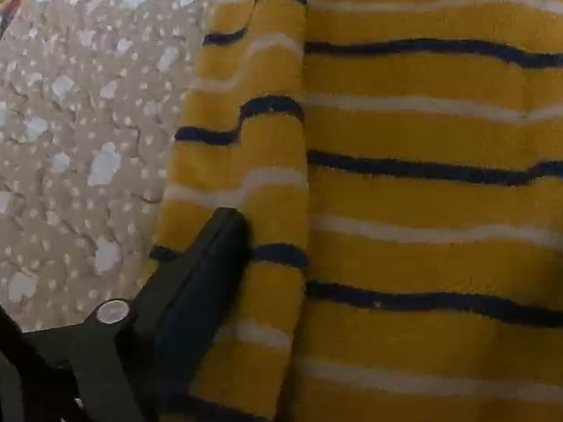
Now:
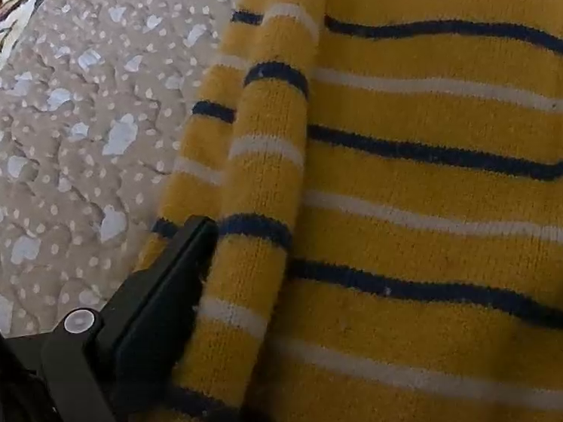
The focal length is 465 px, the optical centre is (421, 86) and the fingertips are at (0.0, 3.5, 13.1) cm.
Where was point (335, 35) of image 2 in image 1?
[313, 58]
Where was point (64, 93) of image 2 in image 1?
[41, 123]
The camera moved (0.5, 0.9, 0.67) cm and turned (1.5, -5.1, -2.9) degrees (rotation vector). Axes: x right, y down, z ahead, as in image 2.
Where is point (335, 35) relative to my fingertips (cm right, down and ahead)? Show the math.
Match in image 1: (313, 58)
Lens distortion: small
With the camera's turn undone = (313, 58) rotated by (-1.5, 5.1, 2.9) degrees = (357, 66)
Disparity in y = 66 - 35 = 31 px
Pixels from centre = 66 - 86 = -20 px
Depth = (focal length * move down - pixels from centre * move ahead) / disparity = (465 * 0.9 - (-20) * 0.67) / 31 = (418.5 - (-13.4)) / 31 = 431.9 / 31 = 13.9 cm
Right of the camera = (x - centre x) * depth / focal length = (335 - 421) * 13.9 / 465 = -2.6 cm
Down from the camera = (y - centre y) * depth / focal length = (35 - 86) * 13.9 / 465 = -1.5 cm
From the fingertips = (right, down, depth) - fingertips = (-2.6, -1.5, 13.9) - (0.0, 3.5, 13.1) = (-2.6, -5.0, 0.8) cm
Between the fingers? no
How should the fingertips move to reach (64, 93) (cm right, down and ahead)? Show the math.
Match in image 1: (41, 123)
Lens distortion: too large to triangulate
Depth by eye ≈ 16.8 cm
Right of the camera ≈ -16.5 cm
Down from the camera ≈ 0.3 cm
From the fingertips = (right, down, depth) - fingertips = (-16.5, 0.3, 16.8) - (0.0, 3.5, 13.1) = (-16.5, -3.2, 3.7) cm
Between the fingers? no
